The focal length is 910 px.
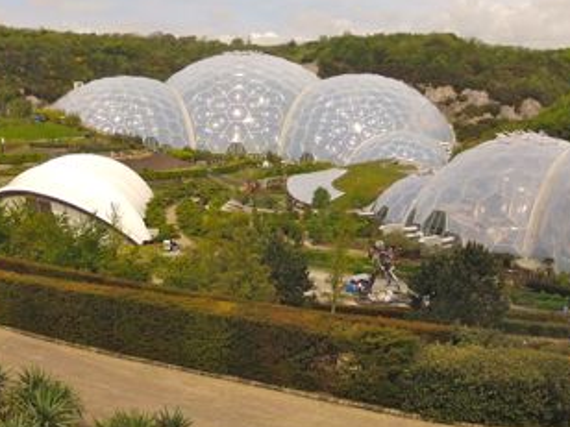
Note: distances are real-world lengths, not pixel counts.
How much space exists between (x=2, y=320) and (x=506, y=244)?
21270 mm

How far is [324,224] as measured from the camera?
40258 millimetres

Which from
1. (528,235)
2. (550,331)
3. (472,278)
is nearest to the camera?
(472,278)

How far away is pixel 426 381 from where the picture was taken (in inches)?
590

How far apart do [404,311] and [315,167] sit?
42233 millimetres

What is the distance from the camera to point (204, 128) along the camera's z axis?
73.9 metres

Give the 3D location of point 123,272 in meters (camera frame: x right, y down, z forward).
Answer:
(-4.36, 1.59, 24.50)

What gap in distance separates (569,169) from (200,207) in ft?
59.7

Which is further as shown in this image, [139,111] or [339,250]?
[139,111]

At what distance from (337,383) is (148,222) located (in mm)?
24062

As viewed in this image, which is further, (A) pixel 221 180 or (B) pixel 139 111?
(B) pixel 139 111

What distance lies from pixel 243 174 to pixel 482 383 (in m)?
47.5

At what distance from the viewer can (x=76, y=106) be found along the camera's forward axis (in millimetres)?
77284

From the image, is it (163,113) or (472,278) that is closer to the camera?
(472,278)

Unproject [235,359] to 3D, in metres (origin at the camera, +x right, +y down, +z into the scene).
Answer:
(-0.91, 2.70, 16.83)

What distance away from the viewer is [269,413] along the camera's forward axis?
1497 centimetres

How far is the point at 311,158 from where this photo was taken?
69.9m

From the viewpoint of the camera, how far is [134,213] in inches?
1473

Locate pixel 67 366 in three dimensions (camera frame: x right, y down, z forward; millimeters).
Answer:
(-4121, 2910, 17260)

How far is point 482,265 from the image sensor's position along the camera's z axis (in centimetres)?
2066

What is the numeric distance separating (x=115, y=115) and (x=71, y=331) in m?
57.6

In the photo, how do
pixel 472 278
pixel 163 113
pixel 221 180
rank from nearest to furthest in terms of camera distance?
pixel 472 278 → pixel 221 180 → pixel 163 113

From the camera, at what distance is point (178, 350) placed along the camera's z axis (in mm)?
17497
